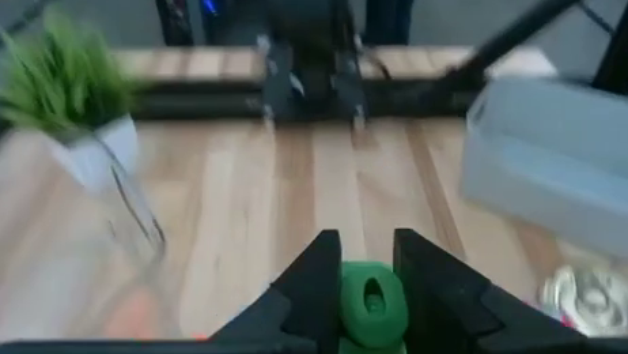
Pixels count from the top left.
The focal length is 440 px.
### Do you see a green bottle anywhere? Write 1 for yes and 0 for no.
1

### I want to know how far the spot at pixel (355, 349) is from the camera.
8.8 cm

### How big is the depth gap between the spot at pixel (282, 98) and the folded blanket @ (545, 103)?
not found

